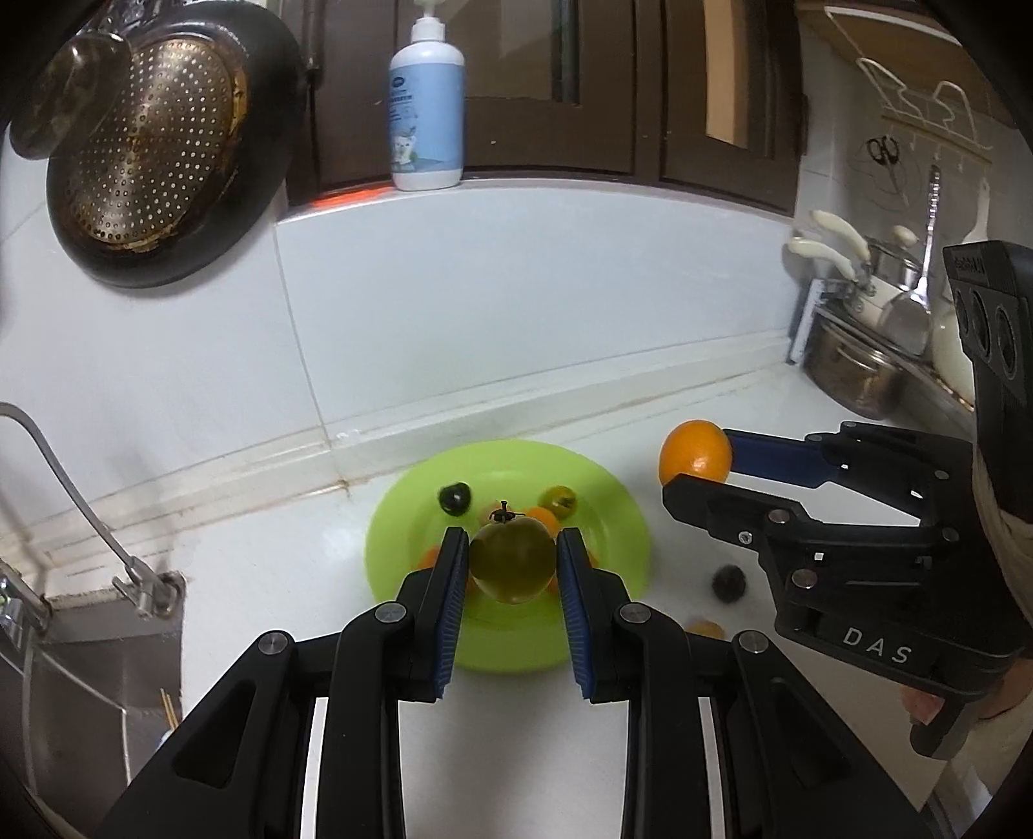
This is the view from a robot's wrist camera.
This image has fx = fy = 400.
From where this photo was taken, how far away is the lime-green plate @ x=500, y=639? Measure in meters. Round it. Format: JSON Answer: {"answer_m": 0.23}
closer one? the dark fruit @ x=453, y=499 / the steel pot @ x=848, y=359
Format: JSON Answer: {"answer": "dark fruit"}
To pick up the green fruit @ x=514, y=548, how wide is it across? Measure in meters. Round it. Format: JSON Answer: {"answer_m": 0.03}
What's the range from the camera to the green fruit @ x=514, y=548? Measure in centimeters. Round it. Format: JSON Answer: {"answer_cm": 12}
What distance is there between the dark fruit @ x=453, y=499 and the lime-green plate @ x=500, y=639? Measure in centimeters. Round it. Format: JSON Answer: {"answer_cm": 12}
